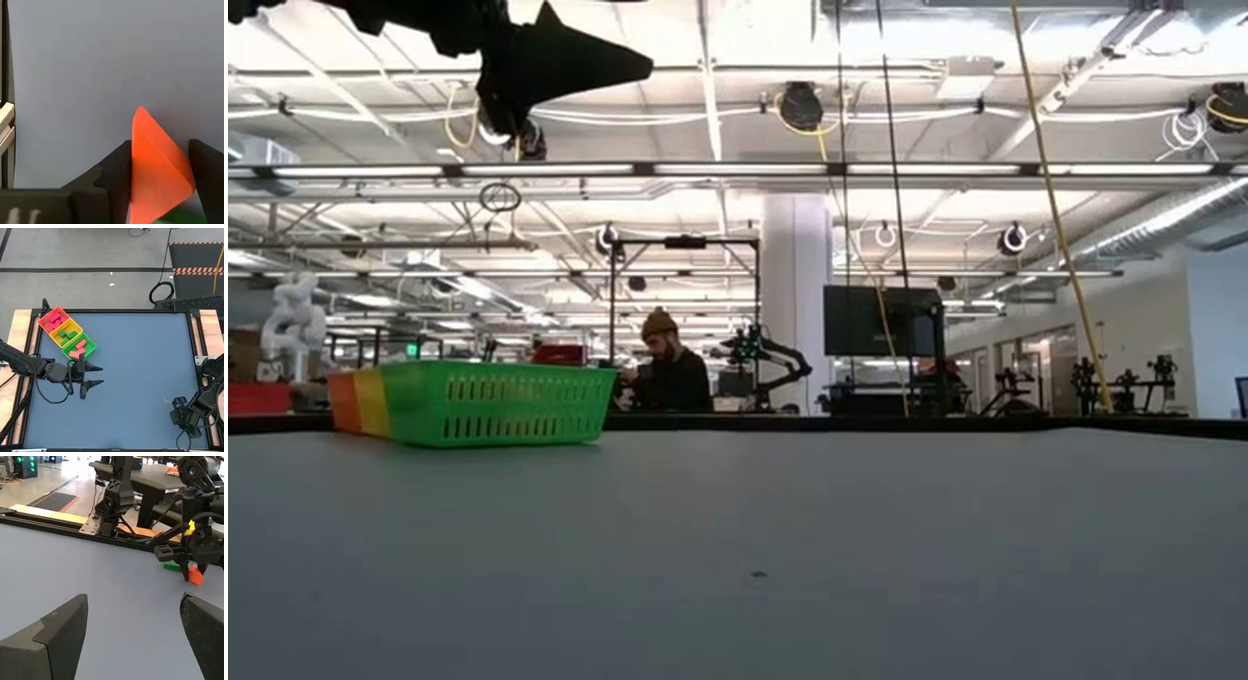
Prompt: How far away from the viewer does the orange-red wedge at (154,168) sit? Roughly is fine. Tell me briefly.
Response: About 9cm from the camera.

